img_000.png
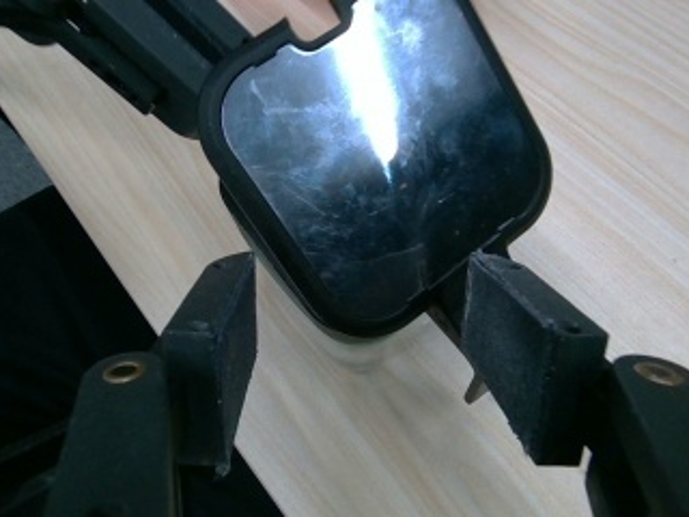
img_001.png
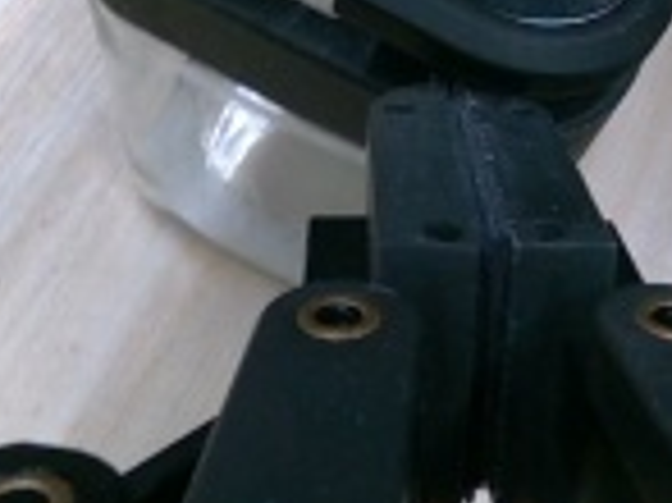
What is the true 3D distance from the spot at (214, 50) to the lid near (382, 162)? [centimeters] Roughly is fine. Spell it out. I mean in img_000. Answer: five centimetres
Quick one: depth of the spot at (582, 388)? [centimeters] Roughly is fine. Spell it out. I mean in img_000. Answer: seven centimetres
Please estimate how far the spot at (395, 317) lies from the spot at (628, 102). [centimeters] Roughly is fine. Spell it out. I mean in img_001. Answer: fifteen centimetres
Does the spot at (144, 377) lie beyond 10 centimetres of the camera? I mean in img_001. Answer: yes
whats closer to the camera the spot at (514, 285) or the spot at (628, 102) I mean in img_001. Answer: the spot at (514, 285)
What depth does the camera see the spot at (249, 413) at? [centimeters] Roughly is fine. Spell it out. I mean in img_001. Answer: seven centimetres
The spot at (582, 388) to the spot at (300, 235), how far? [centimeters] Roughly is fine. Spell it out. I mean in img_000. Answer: six centimetres
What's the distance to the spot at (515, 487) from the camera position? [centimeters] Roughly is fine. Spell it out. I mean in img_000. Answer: eighteen centimetres
